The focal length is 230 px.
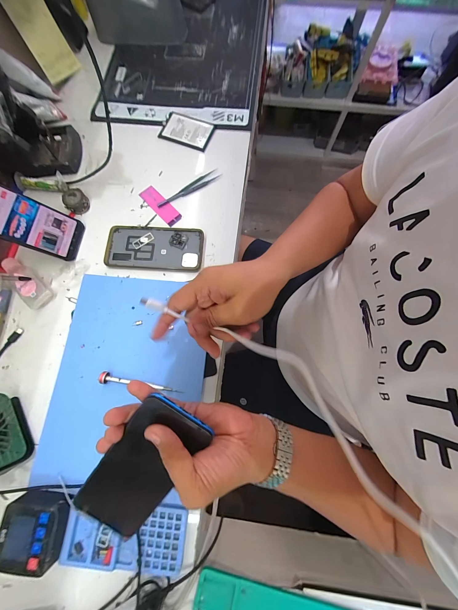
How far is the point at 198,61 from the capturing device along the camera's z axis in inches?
21.53

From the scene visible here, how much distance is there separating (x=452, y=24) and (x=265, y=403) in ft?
6.416

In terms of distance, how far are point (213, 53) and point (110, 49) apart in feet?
0.938

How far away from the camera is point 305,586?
28.9cm

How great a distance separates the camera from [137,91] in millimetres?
504

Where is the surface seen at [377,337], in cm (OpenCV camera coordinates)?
(15.1, 3.3, 23.4)

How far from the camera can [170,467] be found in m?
0.194

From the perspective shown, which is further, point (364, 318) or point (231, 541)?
point (231, 541)

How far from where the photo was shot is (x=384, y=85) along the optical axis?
106.9cm

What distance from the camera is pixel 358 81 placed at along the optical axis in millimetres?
1019

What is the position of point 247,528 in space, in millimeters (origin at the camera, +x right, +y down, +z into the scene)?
(30, 365, 375)

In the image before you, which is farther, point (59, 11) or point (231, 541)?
point (59, 11)

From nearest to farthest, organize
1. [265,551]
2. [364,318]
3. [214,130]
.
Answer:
[364,318]
[265,551]
[214,130]

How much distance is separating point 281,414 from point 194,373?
0.848 ft

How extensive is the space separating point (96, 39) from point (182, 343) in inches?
31.36

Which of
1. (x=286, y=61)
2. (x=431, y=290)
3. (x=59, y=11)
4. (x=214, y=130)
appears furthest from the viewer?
(x=286, y=61)

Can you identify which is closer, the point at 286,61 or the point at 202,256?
the point at 202,256

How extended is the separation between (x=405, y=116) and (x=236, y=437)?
0.416 metres

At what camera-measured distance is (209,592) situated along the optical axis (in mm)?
282

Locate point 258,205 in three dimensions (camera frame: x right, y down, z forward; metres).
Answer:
(0.163, -0.559, 1.288)

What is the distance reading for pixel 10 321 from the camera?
1.255 feet

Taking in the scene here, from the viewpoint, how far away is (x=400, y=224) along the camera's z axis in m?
0.219

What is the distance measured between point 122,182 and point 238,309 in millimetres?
388
